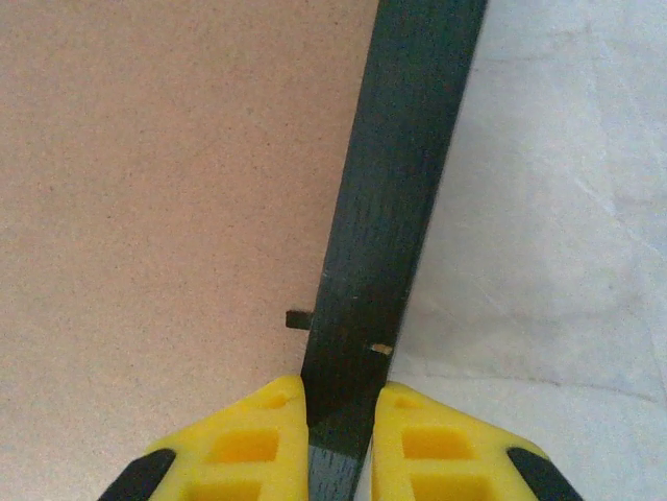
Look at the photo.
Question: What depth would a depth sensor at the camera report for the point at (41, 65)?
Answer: 12 cm.

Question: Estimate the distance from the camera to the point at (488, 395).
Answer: 10 cm.

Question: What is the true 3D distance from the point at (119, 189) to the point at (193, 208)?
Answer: 3 cm.

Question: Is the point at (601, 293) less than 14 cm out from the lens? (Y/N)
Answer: Y.

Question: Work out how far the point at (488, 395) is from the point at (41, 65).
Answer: 16 cm.

